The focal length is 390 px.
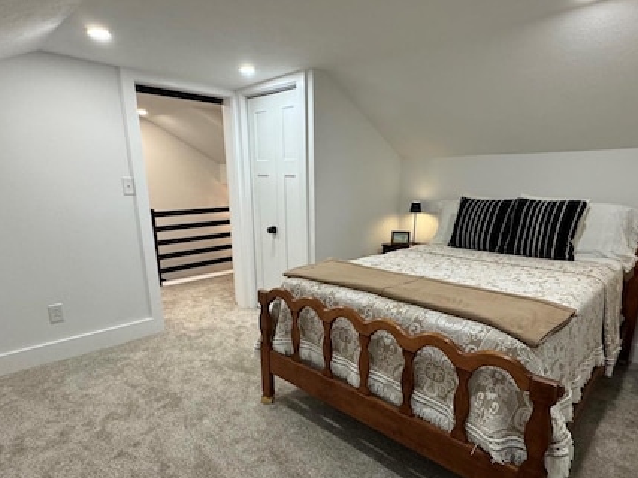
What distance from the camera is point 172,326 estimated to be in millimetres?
3361

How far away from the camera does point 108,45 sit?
247 cm

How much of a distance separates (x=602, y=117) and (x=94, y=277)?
3.62 metres

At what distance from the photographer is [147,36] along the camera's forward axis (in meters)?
2.31

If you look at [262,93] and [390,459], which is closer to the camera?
[390,459]

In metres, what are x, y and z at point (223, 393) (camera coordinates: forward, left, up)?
(2.23, 0.56, -0.93)

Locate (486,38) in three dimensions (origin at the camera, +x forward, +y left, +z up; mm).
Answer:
(2300, -951, 1115)

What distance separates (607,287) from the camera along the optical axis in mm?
1976

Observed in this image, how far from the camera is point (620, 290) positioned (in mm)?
2306

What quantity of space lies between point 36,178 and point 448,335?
2.69m

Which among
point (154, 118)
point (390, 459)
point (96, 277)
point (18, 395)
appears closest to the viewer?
point (390, 459)

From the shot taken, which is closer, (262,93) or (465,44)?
(465,44)

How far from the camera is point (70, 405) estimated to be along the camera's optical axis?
2.14 metres

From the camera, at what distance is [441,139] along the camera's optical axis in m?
3.36

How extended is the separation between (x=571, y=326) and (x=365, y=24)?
1809mm

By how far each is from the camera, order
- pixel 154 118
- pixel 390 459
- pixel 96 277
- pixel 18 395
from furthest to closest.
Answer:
pixel 154 118 → pixel 96 277 → pixel 18 395 → pixel 390 459

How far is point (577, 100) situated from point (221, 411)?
2.84 meters

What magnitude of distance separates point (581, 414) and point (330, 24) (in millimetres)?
2467

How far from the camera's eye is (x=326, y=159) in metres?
3.14

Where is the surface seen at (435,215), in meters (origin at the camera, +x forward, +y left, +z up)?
(3.66, -1.10, 0.19)

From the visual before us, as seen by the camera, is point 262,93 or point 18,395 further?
point 262,93

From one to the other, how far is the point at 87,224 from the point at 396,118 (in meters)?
2.50

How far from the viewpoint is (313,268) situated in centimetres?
219
